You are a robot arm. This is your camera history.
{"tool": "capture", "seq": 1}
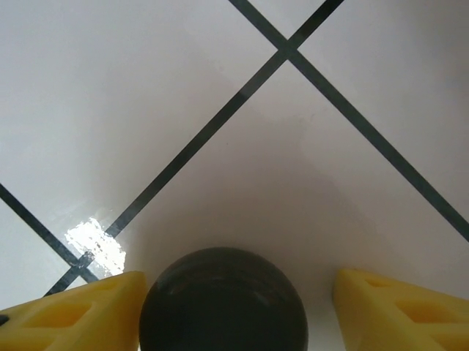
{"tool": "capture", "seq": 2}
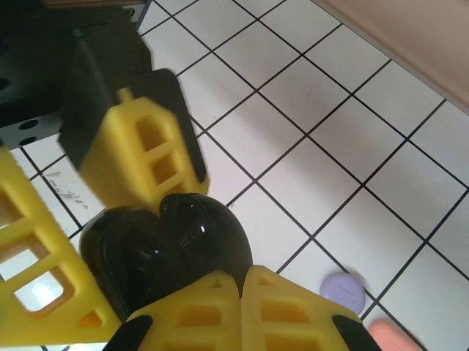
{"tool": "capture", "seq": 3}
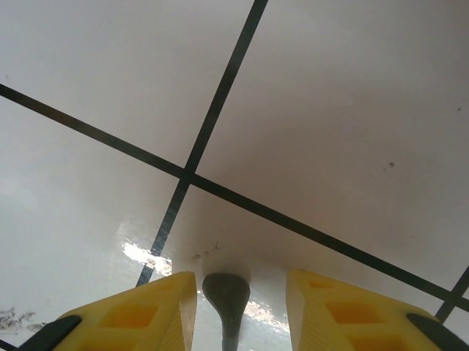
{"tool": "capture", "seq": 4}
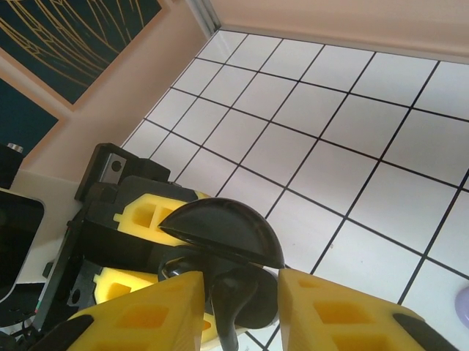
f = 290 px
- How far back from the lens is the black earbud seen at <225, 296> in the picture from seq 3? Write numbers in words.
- ten centimetres
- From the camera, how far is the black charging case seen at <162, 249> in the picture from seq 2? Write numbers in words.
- eight centimetres
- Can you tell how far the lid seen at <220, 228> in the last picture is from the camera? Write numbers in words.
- nine centimetres
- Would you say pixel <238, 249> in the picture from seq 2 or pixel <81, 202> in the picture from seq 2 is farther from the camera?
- pixel <81, 202> in the picture from seq 2
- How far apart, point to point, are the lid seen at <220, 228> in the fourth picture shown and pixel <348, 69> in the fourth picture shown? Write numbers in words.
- fifty-two centimetres
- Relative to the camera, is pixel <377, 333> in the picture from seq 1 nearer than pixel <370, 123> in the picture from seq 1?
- yes
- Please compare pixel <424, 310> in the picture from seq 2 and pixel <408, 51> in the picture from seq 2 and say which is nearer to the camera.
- pixel <424, 310> in the picture from seq 2
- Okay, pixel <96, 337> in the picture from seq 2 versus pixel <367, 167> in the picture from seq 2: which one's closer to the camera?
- pixel <96, 337> in the picture from seq 2
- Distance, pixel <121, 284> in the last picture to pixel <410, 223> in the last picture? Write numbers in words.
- thirty-six centimetres
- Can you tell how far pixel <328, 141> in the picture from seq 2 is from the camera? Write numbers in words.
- forty centimetres
